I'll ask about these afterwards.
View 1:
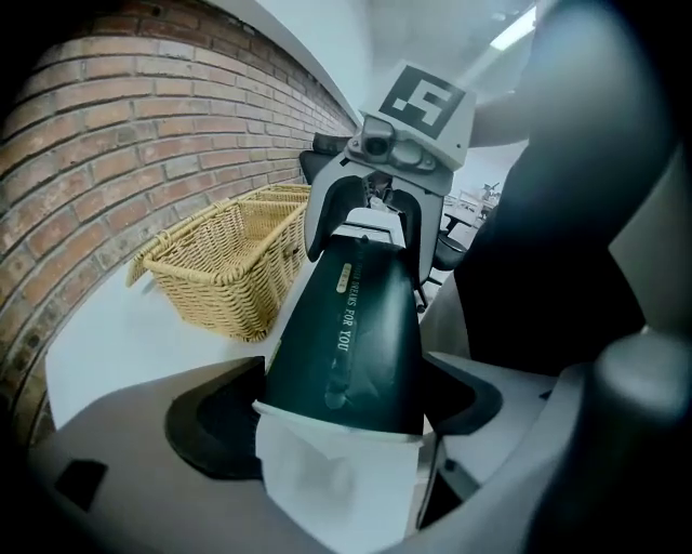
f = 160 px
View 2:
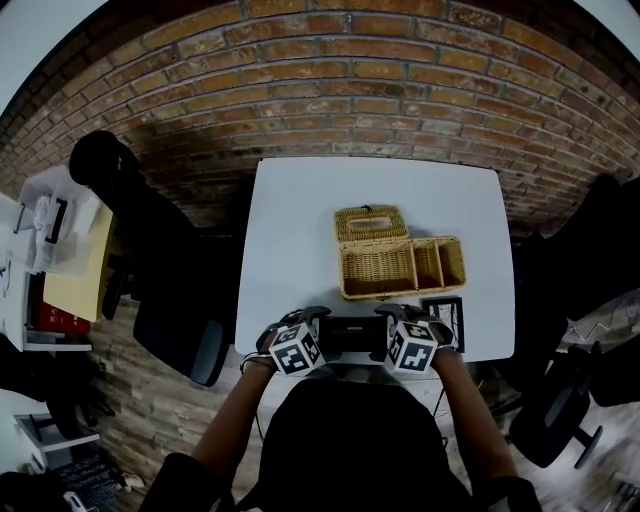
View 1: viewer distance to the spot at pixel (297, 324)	4 inches.
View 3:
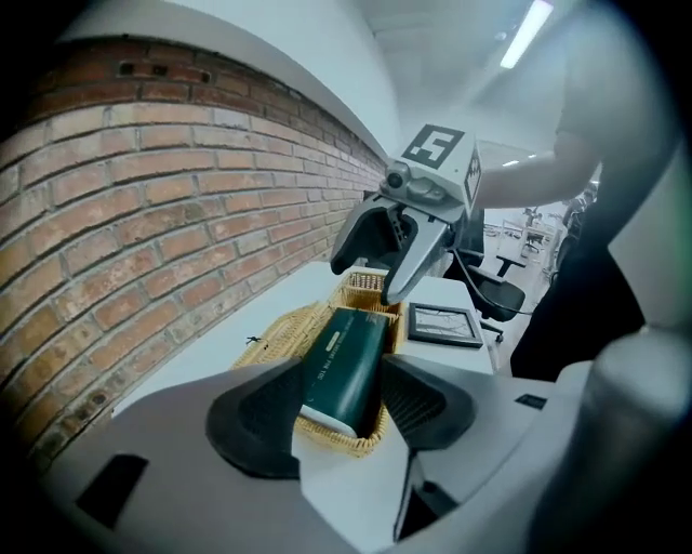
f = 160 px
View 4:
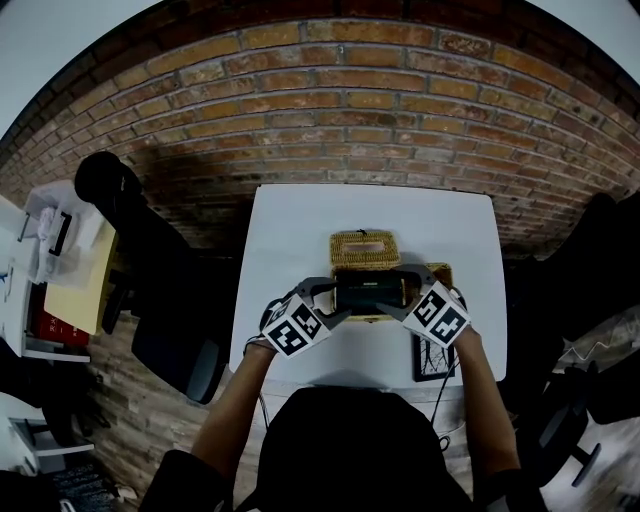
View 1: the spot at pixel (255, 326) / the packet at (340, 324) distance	4 inches.
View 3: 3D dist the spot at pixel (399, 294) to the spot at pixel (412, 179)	5 inches.
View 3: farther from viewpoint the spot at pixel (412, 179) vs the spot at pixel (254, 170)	The spot at pixel (254, 170).
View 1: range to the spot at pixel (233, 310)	5 inches.
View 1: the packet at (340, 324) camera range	4 inches.
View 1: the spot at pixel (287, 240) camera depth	7 inches.
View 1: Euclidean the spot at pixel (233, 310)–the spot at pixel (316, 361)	3 inches.
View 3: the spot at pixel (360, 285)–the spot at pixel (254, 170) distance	17 inches.
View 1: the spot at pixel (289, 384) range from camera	3 inches.
